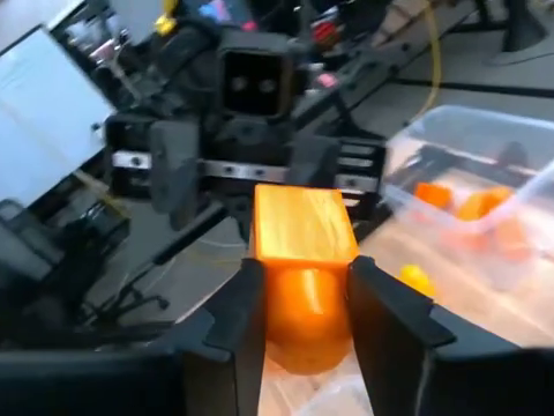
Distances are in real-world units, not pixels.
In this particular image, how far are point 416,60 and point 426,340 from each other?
3.84m

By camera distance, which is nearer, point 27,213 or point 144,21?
point 27,213

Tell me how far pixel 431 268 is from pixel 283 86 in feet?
1.49

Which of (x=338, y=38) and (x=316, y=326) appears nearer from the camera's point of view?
(x=316, y=326)

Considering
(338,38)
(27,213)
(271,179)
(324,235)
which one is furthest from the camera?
(27,213)

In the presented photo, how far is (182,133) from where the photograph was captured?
0.744 feet

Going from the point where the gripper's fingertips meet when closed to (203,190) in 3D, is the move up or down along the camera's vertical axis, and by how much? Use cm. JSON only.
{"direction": "up", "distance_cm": 3.1}

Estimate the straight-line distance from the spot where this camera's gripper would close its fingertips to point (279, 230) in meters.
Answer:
0.02

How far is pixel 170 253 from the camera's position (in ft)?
3.45

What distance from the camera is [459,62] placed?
9.695ft

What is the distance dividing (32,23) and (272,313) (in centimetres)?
395.8

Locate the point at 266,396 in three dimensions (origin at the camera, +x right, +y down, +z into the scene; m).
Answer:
(-0.017, 0.293, 0.579)

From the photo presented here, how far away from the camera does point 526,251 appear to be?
19.21 inches

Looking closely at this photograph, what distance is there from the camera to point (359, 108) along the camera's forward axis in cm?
330.7

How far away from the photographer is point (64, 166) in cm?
309.1

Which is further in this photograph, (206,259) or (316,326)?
(206,259)

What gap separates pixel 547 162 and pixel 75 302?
8.513 ft

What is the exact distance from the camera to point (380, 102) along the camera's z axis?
10.386 ft

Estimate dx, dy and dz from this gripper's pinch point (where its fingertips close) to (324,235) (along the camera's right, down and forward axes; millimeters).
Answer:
(6, -10, 13)

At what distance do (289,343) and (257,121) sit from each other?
0.605 feet

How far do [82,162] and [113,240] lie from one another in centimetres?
92.0

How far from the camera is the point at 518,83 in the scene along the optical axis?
92.74 inches

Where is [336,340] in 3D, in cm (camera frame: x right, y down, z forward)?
(1.7, 3.7, 10.4)

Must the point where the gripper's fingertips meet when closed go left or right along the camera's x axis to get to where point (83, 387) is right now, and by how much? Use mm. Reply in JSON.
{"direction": "left", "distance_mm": 29}

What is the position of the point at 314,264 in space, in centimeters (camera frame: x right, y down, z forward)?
(1.1, 1.7, 11.2)

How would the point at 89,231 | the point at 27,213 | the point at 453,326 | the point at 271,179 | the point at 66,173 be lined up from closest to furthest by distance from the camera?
the point at 453,326 < the point at 271,179 < the point at 27,213 < the point at 66,173 < the point at 89,231

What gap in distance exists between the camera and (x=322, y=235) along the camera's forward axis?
0.400ft
